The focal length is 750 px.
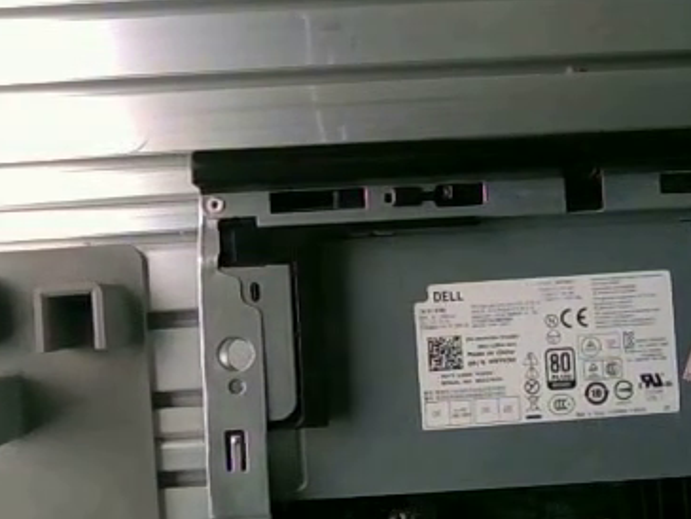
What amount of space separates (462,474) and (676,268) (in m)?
0.088

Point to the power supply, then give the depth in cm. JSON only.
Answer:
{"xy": [521, 413], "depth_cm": 22.1}

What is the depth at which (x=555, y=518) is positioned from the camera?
1.180 ft

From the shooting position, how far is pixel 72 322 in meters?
0.349

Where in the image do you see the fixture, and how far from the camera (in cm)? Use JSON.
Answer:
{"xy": [106, 434], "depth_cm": 36.4}

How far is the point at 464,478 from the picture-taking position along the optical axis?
0.720 feet

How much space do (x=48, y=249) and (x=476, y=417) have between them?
243 mm

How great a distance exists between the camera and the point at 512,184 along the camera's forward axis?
0.699 feet

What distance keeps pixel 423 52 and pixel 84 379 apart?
23.5 centimetres

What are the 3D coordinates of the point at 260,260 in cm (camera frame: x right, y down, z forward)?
(-2.4, 0.0, 20.8)

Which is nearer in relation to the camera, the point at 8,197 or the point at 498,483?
the point at 498,483

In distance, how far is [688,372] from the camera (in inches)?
8.80

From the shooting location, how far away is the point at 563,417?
0.221m

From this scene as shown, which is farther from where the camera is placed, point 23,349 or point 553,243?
point 23,349

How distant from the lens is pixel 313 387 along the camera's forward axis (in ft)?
0.693

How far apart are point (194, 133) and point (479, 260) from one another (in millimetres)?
204

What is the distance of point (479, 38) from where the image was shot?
38.5 centimetres

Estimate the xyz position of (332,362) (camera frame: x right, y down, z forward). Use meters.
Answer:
(-0.004, 0.030, 0.218)
